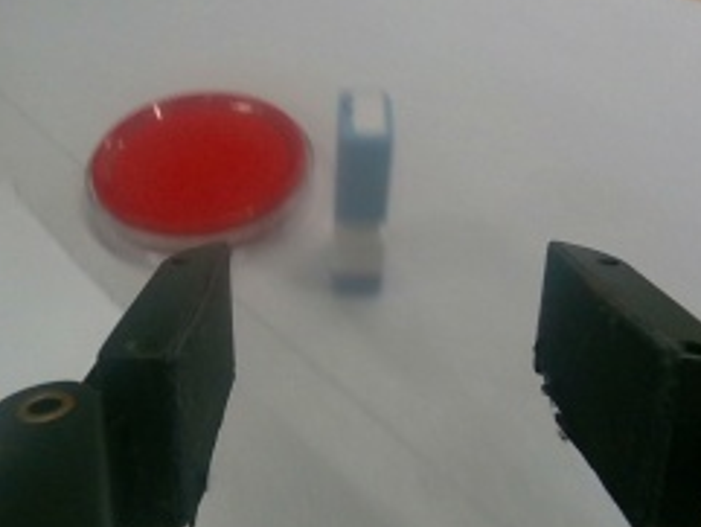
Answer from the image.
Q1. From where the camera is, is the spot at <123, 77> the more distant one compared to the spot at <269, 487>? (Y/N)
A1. Y

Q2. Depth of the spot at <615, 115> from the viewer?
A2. 26.7 centimetres

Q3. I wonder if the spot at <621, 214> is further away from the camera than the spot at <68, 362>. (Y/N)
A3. Y

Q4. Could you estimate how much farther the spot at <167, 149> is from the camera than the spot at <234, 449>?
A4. 5.9 centimetres

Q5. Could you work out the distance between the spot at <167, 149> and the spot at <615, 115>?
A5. 18.3 centimetres

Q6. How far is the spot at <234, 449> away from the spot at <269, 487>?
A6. 1.4 centimetres

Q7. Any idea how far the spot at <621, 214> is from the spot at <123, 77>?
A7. 21.5 centimetres

